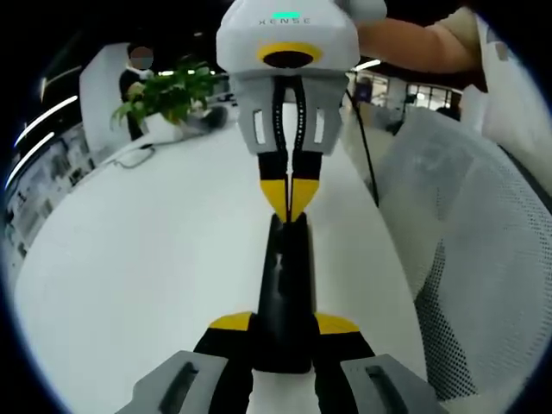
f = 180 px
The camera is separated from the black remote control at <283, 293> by 13 cm.
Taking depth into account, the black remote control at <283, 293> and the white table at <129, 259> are 19 cm apart.
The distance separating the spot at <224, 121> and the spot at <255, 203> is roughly 55 cm.
